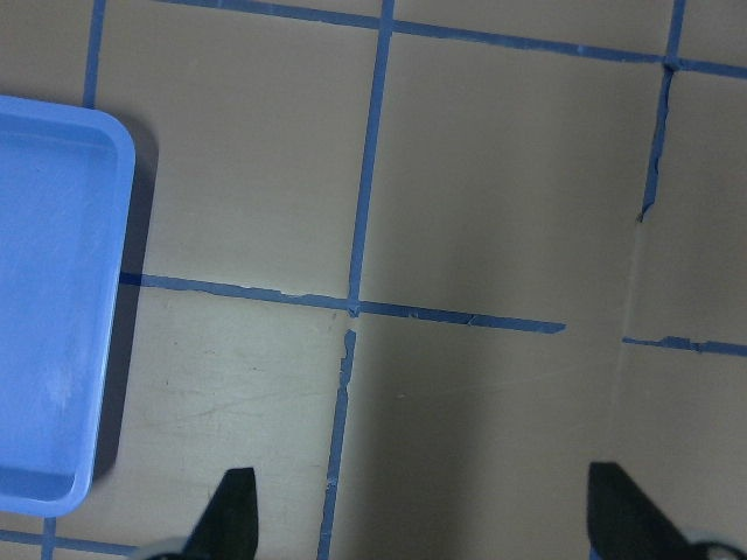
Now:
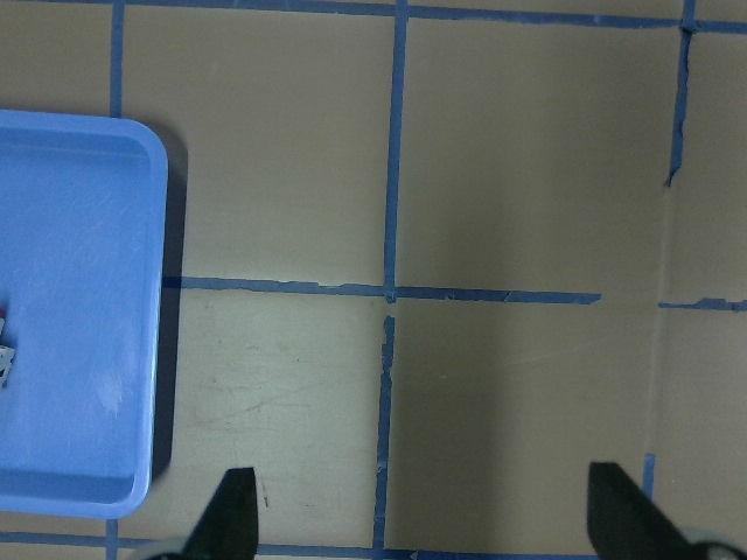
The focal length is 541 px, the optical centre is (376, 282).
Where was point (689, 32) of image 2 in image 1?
[671, 69]
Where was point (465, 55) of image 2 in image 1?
[446, 74]
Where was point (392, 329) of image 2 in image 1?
[353, 344]
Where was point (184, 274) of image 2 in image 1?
[145, 272]
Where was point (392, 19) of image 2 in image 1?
[376, 32]
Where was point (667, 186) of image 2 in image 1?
[638, 221]
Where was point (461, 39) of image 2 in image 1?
[444, 57]
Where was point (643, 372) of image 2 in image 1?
[603, 406]
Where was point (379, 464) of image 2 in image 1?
[329, 481]
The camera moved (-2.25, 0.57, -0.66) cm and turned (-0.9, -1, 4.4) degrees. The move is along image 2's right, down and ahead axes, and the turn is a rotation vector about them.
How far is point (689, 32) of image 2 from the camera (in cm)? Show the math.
Same point in image 1: (671, 69)
Lens distortion: small
With the camera's turn undone = (671, 69) rotated by (0.9, 1, -4.4) degrees = (667, 34)
Disparity in x = 667 − 689 = -22 px
Pixels from centre = 667 − 376 = 291 px
Depth = (focal length × move right − pixels from centre × move ahead) / disparity = (541 × (-2.25) − 291 × (-0.66)) / (-22) = (-1217.25 − (-192.06)) / (-22) = -1025.19 / (-22) = 46.6 cm
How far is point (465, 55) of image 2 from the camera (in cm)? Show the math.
Same point in image 1: (446, 74)
Lens distortion: small
With the camera's turn undone = (446, 74) rotated by (0.9, 1, -4.4) degrees = (439, 59)
Disparity in x = 439 − 465 = -26 px
Pixels from centre = 439 − 376 = 63 px
Depth = (focal length × move right − pixels from centre × move ahead) / disparity = (541 × (-2.25) − 63 × (-0.66)) / (-26) = (-1217.25 − (-41.58)) / (-26) = -1175.67 / (-26) = 45.2 cm
